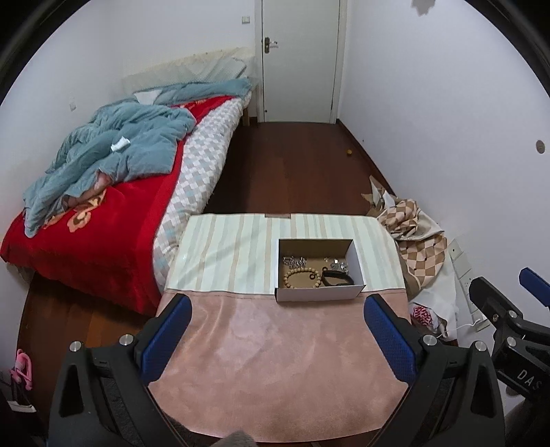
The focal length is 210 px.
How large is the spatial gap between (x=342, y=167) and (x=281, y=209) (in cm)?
69.2

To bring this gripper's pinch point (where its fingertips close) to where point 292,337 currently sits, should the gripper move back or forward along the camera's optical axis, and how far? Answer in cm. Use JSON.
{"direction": "forward", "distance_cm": 24.5}

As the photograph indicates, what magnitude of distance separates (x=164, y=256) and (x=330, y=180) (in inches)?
49.23

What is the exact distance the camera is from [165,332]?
7.7cm

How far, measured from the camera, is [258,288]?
44.4 cm

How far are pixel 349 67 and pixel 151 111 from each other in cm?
182.0

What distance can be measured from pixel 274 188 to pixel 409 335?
4.408ft

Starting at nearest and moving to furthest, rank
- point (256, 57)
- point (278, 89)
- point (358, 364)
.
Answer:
point (358, 364), point (256, 57), point (278, 89)

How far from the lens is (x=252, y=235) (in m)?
0.539

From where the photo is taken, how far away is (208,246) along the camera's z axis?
20.22 inches

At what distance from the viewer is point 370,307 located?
0.102 m

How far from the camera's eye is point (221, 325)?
15.20 inches

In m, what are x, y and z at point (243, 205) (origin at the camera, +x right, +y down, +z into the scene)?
(-0.203, -0.167, 1.254)

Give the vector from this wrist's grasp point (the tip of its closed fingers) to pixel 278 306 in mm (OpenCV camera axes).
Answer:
(4, 116, 288)

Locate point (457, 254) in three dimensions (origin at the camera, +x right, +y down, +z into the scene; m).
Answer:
(0.804, 0.095, 0.681)

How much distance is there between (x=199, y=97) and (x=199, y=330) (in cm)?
175.3

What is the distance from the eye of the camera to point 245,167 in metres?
1.526

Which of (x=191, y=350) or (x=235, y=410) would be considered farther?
(x=191, y=350)

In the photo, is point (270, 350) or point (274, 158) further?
point (274, 158)

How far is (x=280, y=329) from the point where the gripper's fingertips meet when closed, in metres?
0.299

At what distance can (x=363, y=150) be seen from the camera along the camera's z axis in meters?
1.629

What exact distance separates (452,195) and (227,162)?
1.526m

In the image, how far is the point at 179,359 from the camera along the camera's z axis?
0.330 metres

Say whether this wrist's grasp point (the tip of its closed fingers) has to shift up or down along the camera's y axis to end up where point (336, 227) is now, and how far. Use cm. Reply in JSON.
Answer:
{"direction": "up", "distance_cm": 5.1}

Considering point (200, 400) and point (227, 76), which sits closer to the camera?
point (200, 400)

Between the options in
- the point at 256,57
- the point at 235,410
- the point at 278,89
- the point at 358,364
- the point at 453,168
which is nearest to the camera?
the point at 235,410

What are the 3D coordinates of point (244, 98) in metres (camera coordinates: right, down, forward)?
(-0.264, -1.089, 1.437)
